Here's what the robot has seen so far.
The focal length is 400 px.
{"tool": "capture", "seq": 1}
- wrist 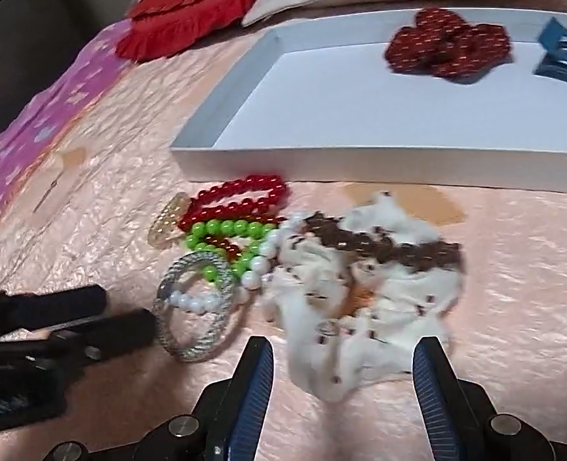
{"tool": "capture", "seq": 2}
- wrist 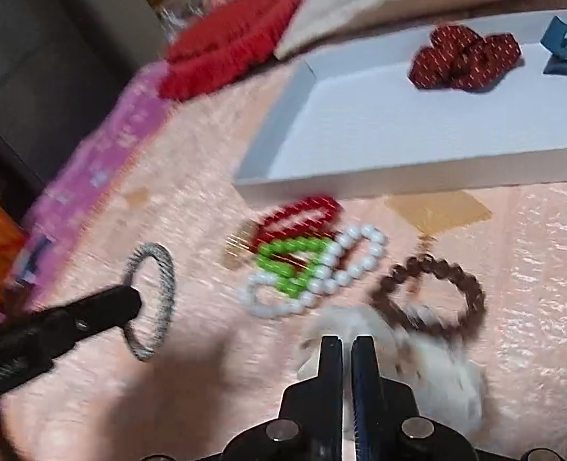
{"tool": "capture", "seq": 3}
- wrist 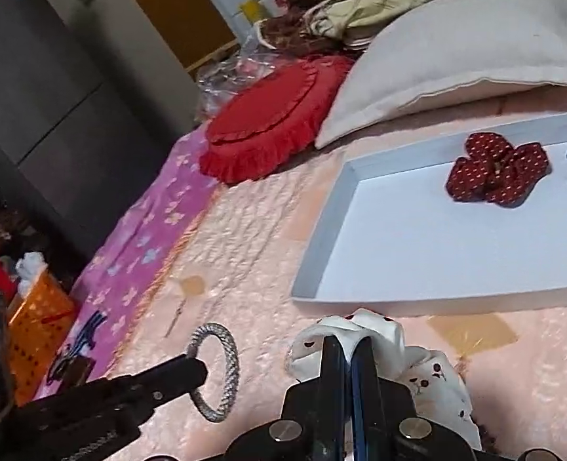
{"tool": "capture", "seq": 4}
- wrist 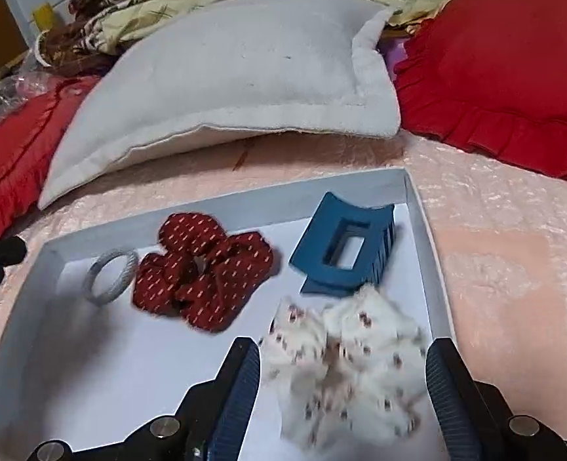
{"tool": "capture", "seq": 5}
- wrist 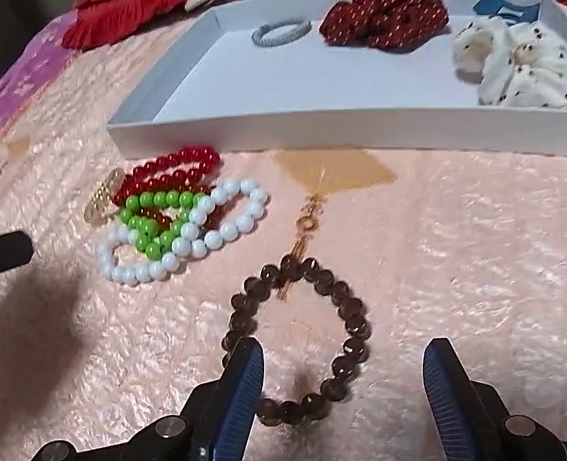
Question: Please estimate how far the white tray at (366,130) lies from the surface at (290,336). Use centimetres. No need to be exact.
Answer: 12

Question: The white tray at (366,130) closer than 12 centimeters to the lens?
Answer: no

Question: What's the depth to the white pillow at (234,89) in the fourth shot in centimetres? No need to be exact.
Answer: 32

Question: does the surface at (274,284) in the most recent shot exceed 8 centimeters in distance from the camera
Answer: yes

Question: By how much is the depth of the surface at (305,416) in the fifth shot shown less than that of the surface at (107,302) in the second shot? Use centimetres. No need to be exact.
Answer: 5

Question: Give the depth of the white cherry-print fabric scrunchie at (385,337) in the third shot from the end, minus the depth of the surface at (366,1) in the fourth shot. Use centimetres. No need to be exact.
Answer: -37

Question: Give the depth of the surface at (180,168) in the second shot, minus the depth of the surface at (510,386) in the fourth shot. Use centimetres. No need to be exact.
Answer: 31

